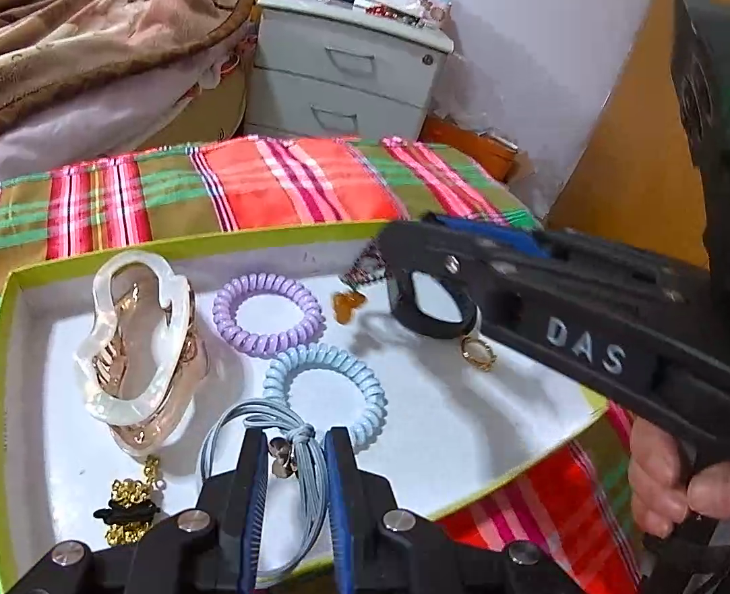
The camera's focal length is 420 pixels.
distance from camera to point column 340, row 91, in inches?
~31.9in
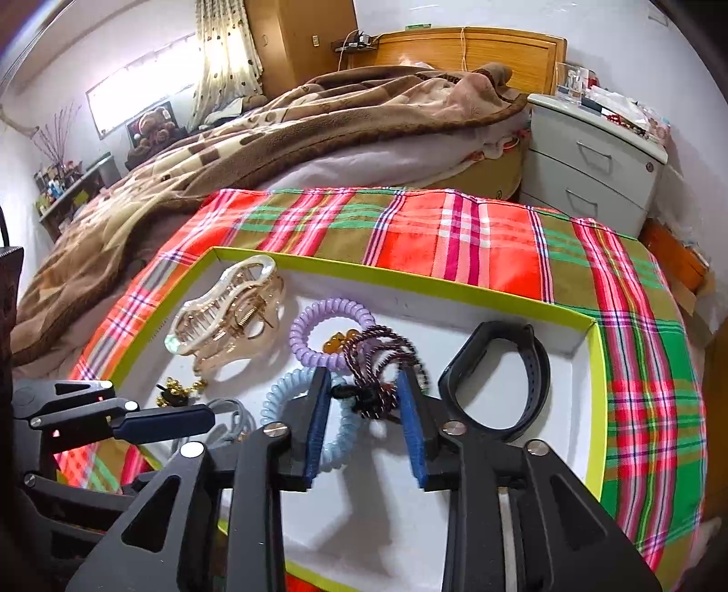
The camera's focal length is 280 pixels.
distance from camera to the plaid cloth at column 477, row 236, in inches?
~8.1in
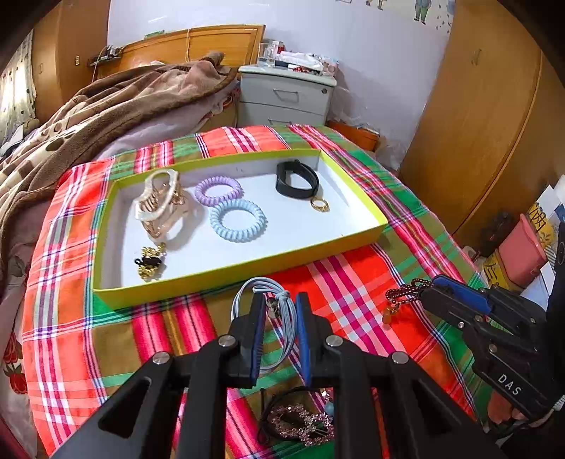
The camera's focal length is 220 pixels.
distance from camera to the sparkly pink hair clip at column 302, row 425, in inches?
~4.2in
